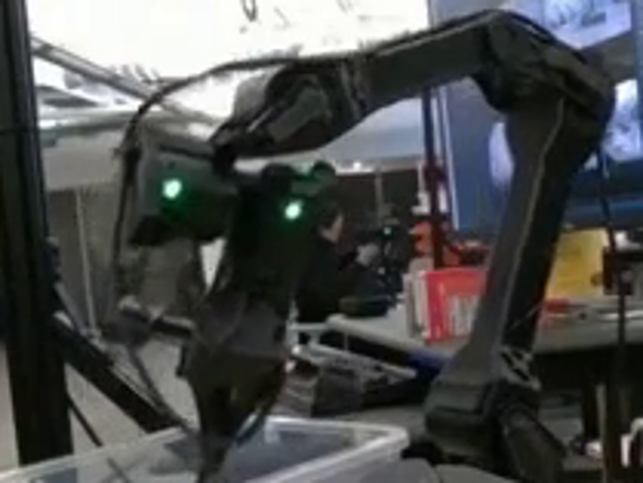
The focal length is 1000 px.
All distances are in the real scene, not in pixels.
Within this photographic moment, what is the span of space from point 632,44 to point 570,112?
1.410 ft

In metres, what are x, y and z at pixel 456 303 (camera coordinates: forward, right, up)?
(1.166, 0.158, -0.074)

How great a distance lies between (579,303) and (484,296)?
0.718m

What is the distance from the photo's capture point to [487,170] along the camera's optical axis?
1.517 meters

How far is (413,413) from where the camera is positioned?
114.5cm

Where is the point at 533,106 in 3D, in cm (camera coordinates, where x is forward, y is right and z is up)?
(79.7, 16.7, 10.5)

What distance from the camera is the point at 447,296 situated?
1163mm

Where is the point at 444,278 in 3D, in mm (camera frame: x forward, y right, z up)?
(1167, 144, -45)

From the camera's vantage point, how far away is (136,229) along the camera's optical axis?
61.9 centimetres

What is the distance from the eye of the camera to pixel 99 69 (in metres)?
5.286

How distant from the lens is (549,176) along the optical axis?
2.569 feet

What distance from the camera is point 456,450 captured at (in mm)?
750

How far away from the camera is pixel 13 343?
79.0 cm

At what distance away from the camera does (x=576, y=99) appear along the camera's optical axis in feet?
2.553
